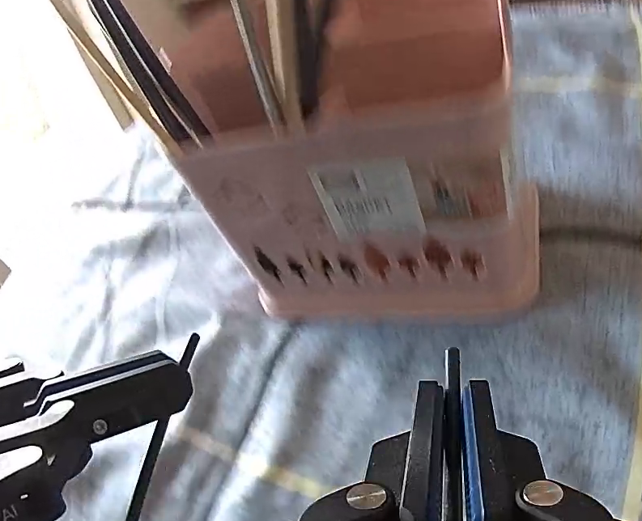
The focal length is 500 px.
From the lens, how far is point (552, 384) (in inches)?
7.03

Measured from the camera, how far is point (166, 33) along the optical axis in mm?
1417

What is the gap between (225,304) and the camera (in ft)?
0.935

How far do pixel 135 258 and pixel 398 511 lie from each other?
325mm

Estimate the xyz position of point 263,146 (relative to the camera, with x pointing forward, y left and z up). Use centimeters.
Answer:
(18.2, 2.2, 4.2)

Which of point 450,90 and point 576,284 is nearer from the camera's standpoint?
point 450,90

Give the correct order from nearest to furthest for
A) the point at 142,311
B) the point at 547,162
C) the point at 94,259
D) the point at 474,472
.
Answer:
the point at 474,472 → the point at 547,162 → the point at 142,311 → the point at 94,259

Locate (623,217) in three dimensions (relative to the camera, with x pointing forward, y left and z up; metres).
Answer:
(0.218, -0.151, 0.023)

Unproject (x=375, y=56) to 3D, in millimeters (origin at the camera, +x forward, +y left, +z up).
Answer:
(187, -18, 81)

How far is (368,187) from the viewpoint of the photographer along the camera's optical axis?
0.183m

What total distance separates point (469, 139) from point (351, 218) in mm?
62

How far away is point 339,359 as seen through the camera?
0.754 feet

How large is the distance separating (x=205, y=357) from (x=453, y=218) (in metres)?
0.154

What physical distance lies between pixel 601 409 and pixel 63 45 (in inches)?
64.09

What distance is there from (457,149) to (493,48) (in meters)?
0.047

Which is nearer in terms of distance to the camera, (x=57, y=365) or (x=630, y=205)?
(x=630, y=205)

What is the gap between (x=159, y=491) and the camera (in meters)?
0.219

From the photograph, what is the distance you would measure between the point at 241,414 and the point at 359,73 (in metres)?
0.163

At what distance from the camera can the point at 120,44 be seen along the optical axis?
0.630ft

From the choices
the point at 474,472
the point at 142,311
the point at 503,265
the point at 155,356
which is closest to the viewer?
the point at 474,472

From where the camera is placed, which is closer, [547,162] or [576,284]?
[576,284]

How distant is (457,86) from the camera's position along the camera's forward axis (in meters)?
0.181

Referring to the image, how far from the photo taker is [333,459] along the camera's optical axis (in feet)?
0.648
